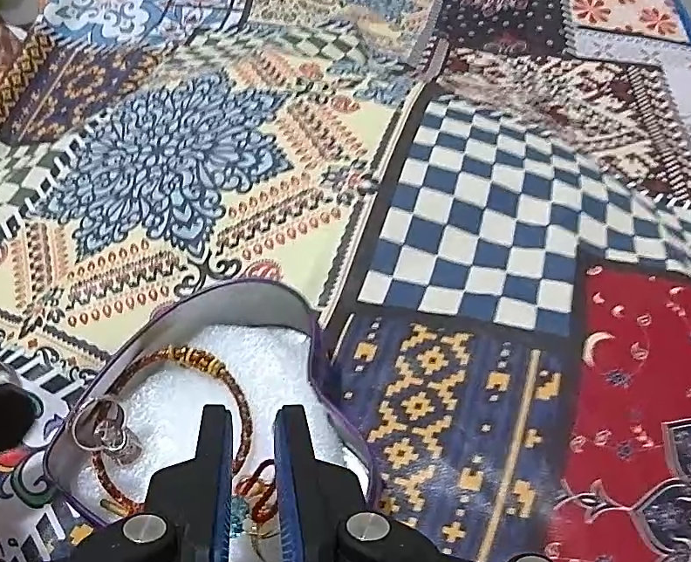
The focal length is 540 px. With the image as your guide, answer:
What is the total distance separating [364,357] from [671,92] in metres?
0.40

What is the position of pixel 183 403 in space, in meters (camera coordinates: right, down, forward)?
(-0.052, 0.041, 0.168)

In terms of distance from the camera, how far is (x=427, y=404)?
0.18 m

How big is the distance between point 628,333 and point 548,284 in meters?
0.04

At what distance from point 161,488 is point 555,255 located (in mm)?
182

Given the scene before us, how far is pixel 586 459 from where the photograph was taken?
15.8 cm

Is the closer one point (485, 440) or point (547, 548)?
point (547, 548)

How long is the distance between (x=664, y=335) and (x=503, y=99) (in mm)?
250

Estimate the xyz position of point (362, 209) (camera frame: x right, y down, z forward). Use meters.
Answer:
(0.008, -0.030, 0.228)

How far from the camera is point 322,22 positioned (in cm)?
41.6

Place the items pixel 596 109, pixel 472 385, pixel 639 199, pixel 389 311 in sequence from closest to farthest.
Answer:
pixel 472 385 → pixel 389 311 → pixel 639 199 → pixel 596 109

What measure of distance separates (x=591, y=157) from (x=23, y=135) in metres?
0.45

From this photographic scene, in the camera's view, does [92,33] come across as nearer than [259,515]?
No

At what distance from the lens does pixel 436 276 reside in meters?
0.22

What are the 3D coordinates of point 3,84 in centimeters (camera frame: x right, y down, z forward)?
(-30.1, -18.4, 39.2)

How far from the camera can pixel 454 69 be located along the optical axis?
16.78 inches

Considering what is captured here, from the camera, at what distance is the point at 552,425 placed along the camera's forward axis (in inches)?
6.59

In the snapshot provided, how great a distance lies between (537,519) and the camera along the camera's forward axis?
0.15 meters

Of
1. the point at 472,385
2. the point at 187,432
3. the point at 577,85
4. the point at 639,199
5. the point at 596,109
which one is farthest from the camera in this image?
the point at 577,85

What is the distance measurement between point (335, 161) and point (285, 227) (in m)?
0.04

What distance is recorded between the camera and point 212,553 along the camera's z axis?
0.07m

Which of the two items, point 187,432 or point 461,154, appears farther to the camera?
point 461,154

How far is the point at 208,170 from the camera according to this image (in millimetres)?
243
